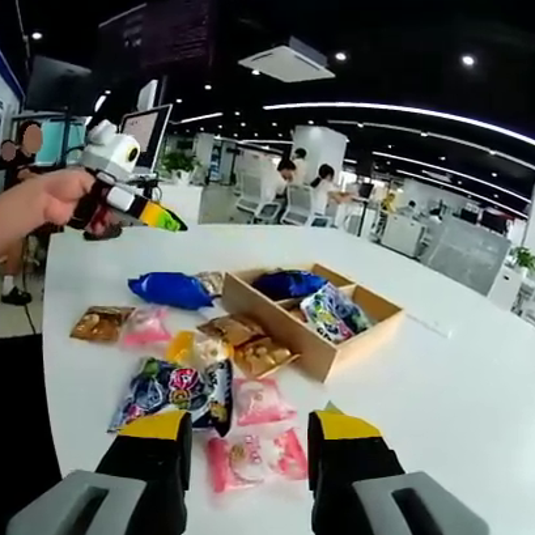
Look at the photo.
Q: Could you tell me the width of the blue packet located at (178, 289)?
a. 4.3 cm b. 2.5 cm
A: a
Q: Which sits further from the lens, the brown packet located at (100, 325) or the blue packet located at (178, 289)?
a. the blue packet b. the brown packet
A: a
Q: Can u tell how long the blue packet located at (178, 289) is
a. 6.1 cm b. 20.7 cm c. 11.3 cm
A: c
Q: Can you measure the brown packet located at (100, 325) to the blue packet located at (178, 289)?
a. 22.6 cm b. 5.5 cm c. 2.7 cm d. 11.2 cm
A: d
